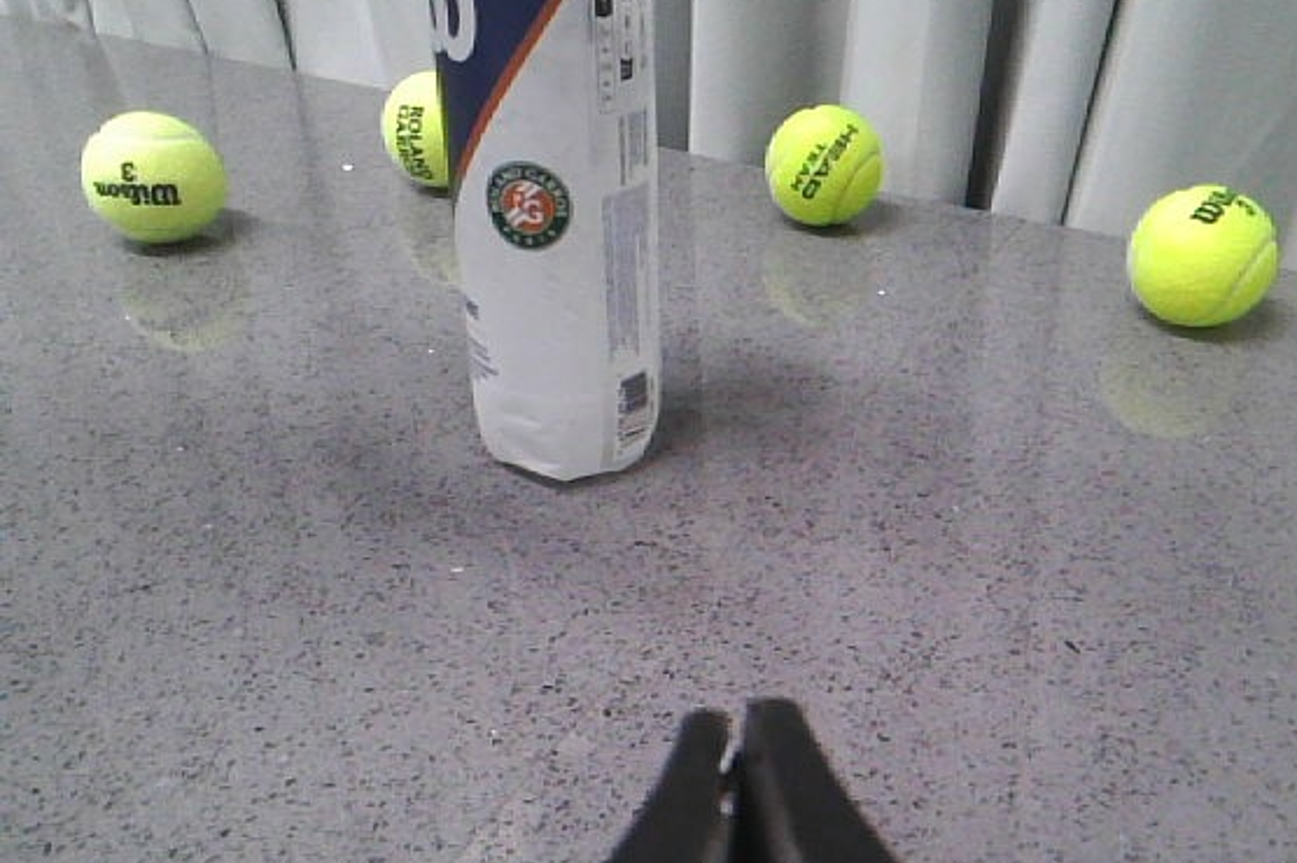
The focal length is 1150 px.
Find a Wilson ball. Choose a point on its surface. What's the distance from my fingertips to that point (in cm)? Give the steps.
Where the fingertips would meet: pixel (768, 794), depth ≈ 11.7 cm
Wilson ball: pixel (822, 162), depth ≈ 63.2 cm
Forward = object depth - fingertip depth = 63.2 - 11.7 = 51.5 cm
Right of the fingertips ≈ 4.3 cm
Down from the fingertips ≈ -20.6 cm
Distance = √(forward² + right² + down²) = √(51.5² + 4.3² + (-20.6)²) = 55.6 cm
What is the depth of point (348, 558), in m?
0.408
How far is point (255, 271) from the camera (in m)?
0.606
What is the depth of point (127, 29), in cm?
97.4
